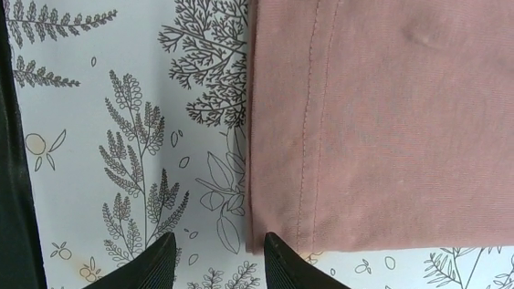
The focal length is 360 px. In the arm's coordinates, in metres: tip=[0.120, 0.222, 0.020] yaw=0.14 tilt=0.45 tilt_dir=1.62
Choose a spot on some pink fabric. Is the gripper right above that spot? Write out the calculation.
Pink fabric: at (381, 125)
Spot straight below the gripper: (218, 228)
Offset right in the picture ~ 0.064 m
Offset up in the picture ~ 0.046 m
Picture right, in the arm's axes = (cos(yaw), sin(yaw)) = (cos(0.14), sin(0.14)) = (0.990, 0.140)
Picture up, in the arm's axes = (-sin(yaw), cos(yaw)) = (-0.140, 0.990)
Move = offset right * picture right + offset up * picture up = 0.064 * (0.990, 0.140) + 0.046 * (-0.140, 0.990) = (0.057, 0.054) m
New position = tip + move = (0.120, 0.222) + (0.057, 0.054) = (0.177, 0.276) m
Length of the move = sqrt(0.057**2 + 0.054**2) = 0.079 m
Lined up (within 0.02 m)? 0.079 >= 0.02, so no
